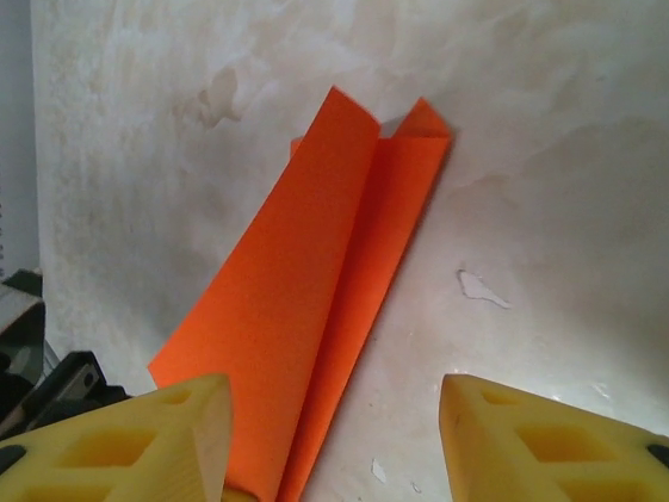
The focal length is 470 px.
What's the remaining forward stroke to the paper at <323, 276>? Roughly 1.8 in.
